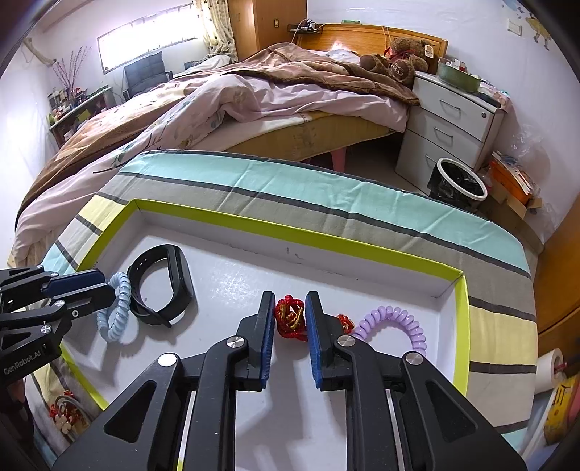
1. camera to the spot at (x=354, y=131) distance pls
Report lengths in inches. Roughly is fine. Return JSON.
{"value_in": 30}
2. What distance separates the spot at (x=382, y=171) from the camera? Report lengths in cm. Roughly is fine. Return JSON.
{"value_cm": 107}
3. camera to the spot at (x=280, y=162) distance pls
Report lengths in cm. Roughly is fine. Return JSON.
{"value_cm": 23}
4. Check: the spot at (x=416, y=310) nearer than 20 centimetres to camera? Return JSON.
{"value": true}
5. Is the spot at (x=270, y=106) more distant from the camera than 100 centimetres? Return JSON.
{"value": false}
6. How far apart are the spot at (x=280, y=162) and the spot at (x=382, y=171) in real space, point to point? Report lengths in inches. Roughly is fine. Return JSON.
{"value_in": 40}
